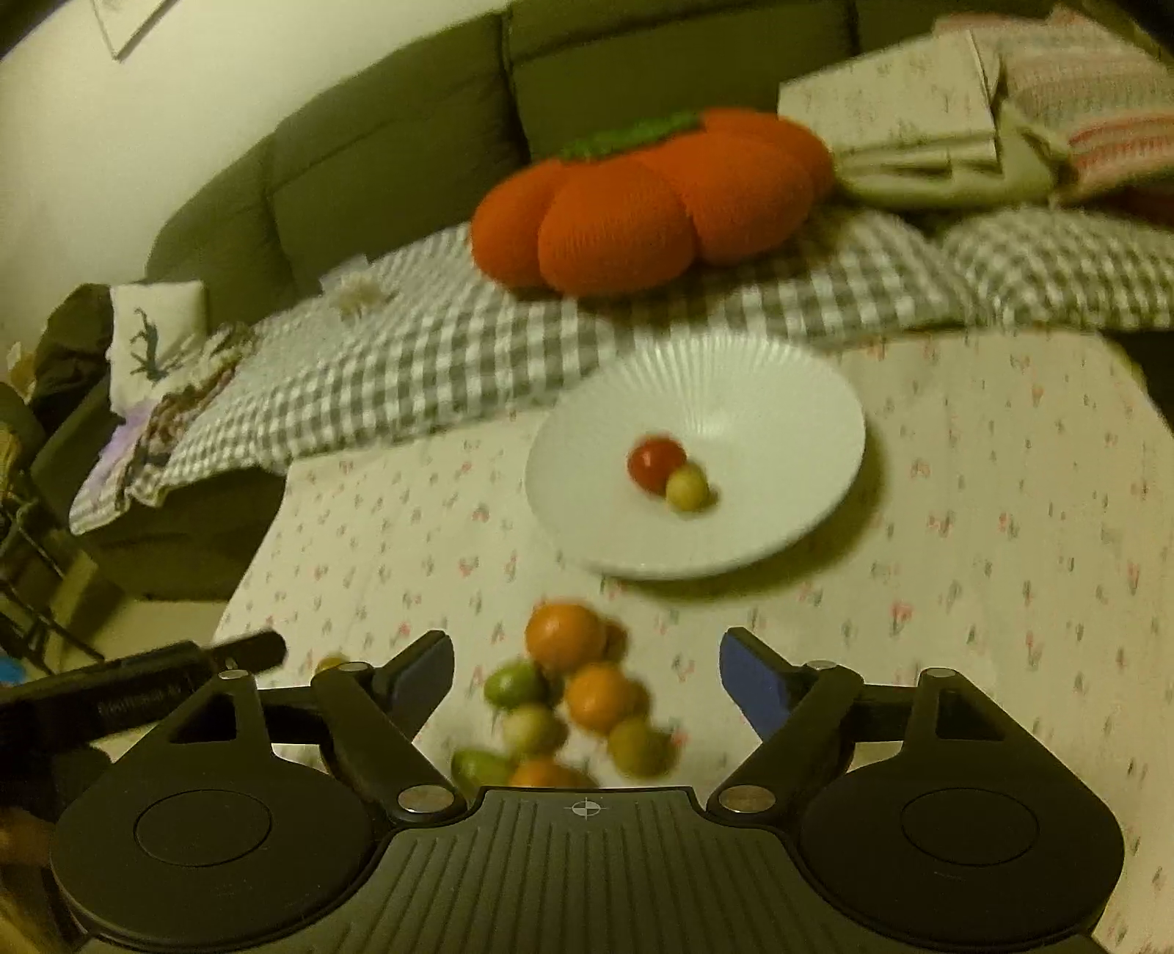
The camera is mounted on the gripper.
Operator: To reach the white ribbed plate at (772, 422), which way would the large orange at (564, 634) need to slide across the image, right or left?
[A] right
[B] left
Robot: A
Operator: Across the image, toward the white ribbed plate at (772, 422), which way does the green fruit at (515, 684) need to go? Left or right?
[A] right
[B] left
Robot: A
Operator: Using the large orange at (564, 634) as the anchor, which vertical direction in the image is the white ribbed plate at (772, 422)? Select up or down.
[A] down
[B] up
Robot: B
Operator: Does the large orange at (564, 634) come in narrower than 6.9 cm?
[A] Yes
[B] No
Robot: A
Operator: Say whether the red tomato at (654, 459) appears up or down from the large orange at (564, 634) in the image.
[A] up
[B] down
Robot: A
